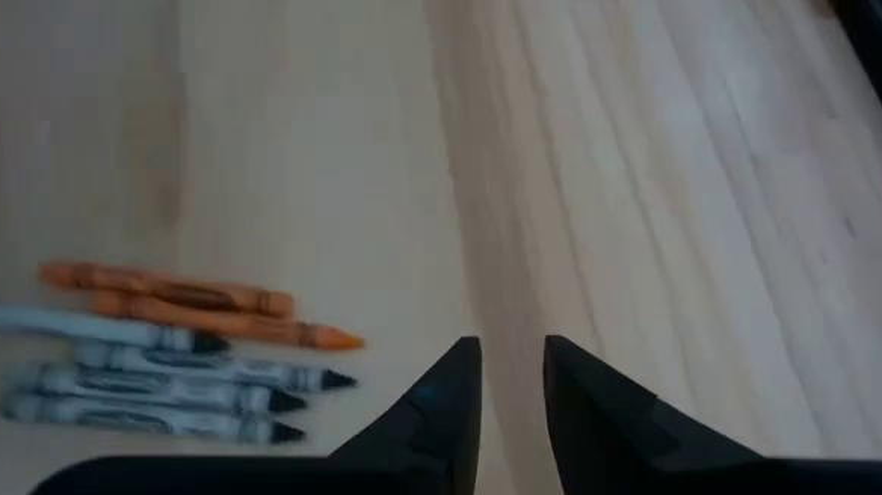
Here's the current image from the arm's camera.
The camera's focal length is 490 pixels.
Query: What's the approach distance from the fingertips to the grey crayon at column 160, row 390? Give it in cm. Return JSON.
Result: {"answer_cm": 4.3}
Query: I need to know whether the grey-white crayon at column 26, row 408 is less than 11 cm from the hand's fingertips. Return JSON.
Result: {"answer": false}
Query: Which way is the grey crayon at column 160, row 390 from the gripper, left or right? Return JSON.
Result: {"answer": "left"}
